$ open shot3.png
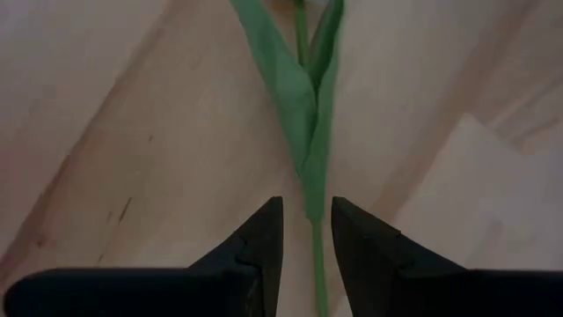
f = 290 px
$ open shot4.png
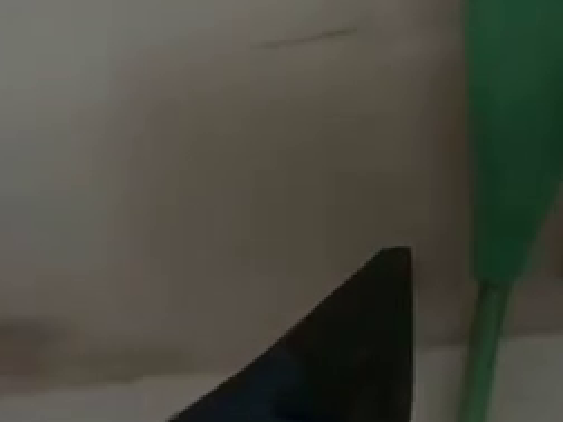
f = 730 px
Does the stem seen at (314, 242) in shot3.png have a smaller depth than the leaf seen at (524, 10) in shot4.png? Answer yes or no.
no
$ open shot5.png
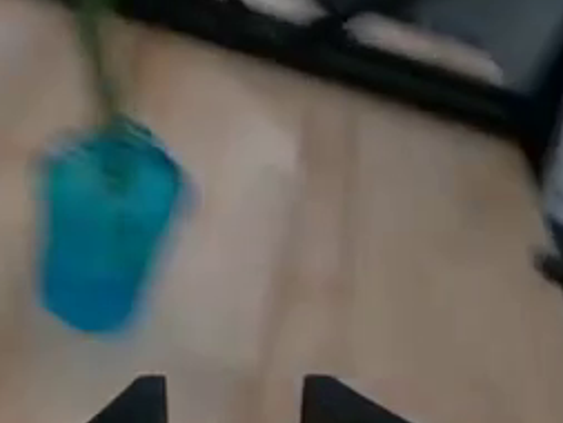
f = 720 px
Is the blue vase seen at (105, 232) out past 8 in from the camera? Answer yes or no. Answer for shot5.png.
yes
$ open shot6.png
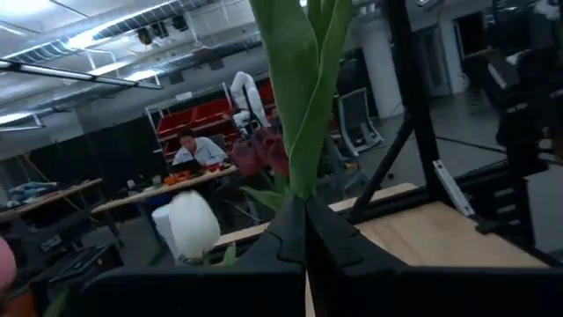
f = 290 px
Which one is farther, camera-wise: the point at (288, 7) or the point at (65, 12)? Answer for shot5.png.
the point at (288, 7)
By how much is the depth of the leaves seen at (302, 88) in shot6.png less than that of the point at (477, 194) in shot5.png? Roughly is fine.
19 in
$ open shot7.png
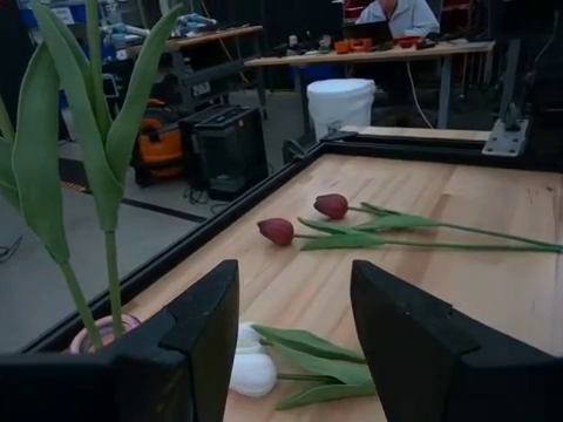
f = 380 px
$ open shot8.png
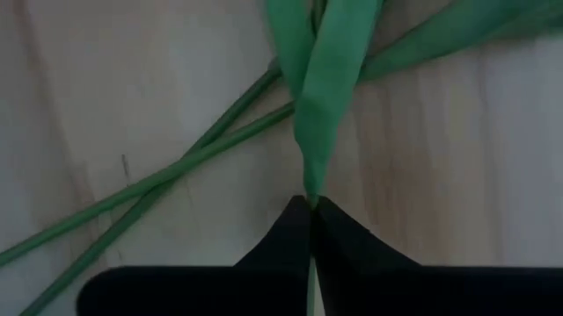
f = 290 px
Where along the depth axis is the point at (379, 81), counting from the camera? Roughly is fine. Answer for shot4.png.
about 4 in
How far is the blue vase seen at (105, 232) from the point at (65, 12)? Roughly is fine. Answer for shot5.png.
about 15 in
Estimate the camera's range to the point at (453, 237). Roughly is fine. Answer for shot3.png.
about 6 in
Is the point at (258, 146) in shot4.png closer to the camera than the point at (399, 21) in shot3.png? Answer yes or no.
yes
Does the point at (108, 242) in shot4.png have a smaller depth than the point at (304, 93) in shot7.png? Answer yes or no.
yes
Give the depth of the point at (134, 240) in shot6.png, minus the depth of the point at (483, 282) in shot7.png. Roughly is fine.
127 in
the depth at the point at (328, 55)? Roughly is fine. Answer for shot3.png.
about 5 in
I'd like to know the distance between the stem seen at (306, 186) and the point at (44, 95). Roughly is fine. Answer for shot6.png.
about 224 in
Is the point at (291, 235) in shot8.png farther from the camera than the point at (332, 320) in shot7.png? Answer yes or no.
no
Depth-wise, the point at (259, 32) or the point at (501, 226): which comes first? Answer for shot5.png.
the point at (501, 226)
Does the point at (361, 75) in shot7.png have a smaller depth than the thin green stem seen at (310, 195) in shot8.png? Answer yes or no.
no
